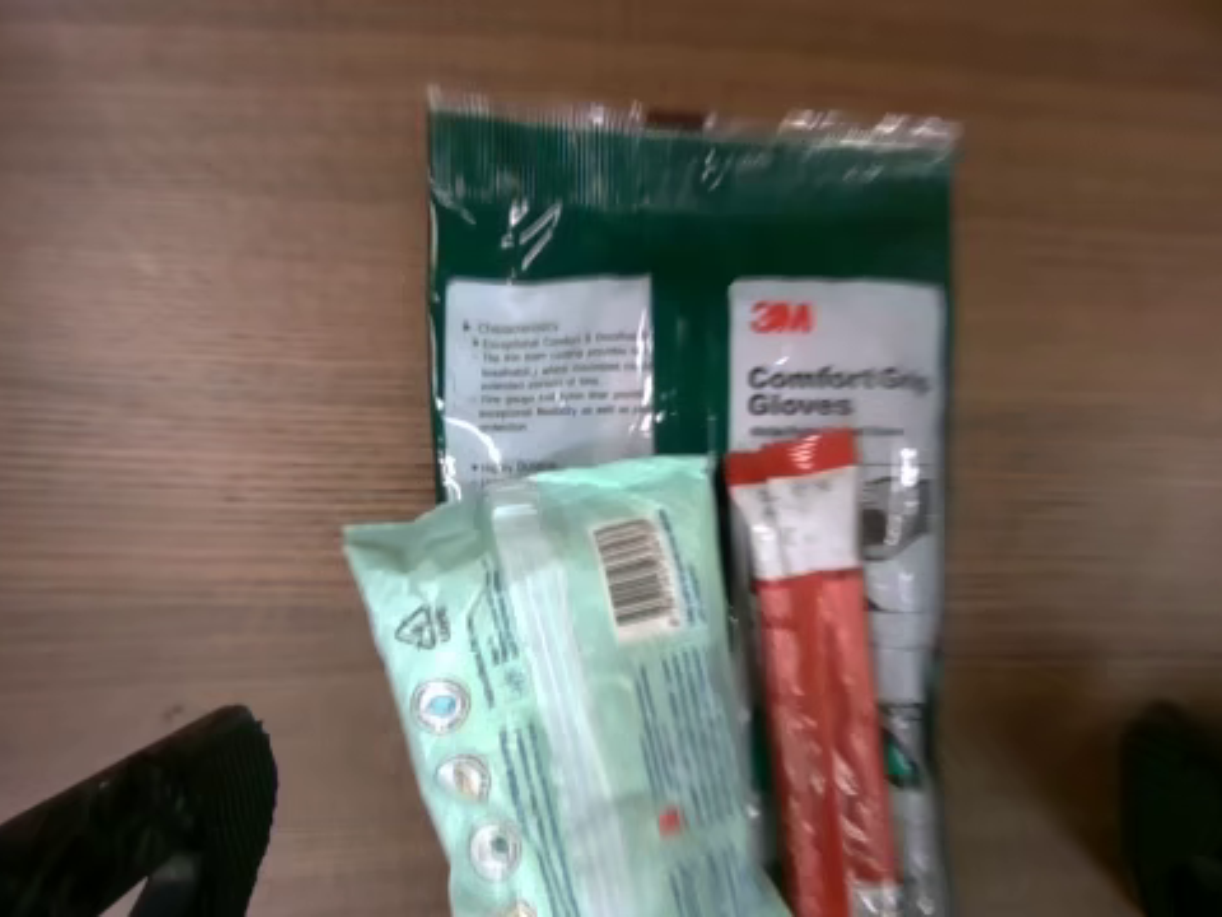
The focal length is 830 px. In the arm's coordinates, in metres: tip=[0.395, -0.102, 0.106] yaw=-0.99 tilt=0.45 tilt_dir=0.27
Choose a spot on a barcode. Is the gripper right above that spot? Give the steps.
Barcode: pixel (635, 561)
Where the gripper would land: (638, 595)
Offset right in the picture ≈ -0.001 m
Offset up in the picture ≈ 0.008 m
Picture right, in the arm's axes = (cos(yaw), sin(yaw)) = (cos(-0.99), sin(-0.99)) = (0.549, -0.836)
Picture up, in the arm's axes = (-sin(yaw), cos(yaw)) = (0.836, 0.549)
Move = offset right × picture right + offset up × picture up = -0.001 × (0.549, -0.836) + 0.008 × (0.836, 0.549) = (0.006, 0.005) m
Target = tip + move = (0.395, -0.102) + (0.006, 0.005) = (0.401, -0.097) m
Distance to move = √(0.006² + 0.005²) = 0.008 m
Lined up (within 0.02 m)? 0.008 < 0.02, so yes
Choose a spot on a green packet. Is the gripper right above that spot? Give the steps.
Green packet: pixel (543, 589)
Where the gripper would land: (638, 595)
Offset right in the picture ≈ -0.021 m
Offset up in the picture ≈ 0.002 m
Picture right, in the arm's axes = (cos(yaw), sin(yaw)) = (cos(-0.99), sin(-0.99)) = (0.549, -0.836)
Picture up, in the arm's axes = (-sin(yaw), cos(yaw)) = (0.836, 0.549)
Move = offset right × picture right + offset up × picture up = -0.021 × (0.549, -0.836) + 0.002 × (0.836, 0.549) = (-0.010, 0.019) m
Target = tip + move = (0.395, -0.102) + (-0.010, 0.019) = (0.385, -0.083) m
Distance to move = √((-0.010)² + 0.019²) = 0.021 m
Lined up (within 0.02 m)? 0.021 ≥ 0.02, so no
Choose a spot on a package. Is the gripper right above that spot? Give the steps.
Package: pixel (793, 482)
Where the gripper would land: (638, 595)
Offset right in the picture ≈ 0.039 m
Offset up in the picture ≈ 0.025 m
Picture right, in the arm's axes = (cos(yaw), sin(yaw)) = (cos(-0.99), sin(-0.99)) = (0.549, -0.836)
Picture up, in the arm's axes = (-sin(yaw), cos(yaw)) = (0.836, 0.549)
Move = offset right × picture right + offset up × picture up = 0.039 × (0.549, -0.836) + 0.025 × (0.836, 0.549) = (0.042, -0.019) m
Target = tip + move = (0.395, -0.102) + (0.042, -0.019) = (0.437, -0.121) m
Distance to move = √(0.042² + (-0.019)²) = 0.046 m
Lined up (within 0.02 m)? 0.046 ≥ 0.02, so no
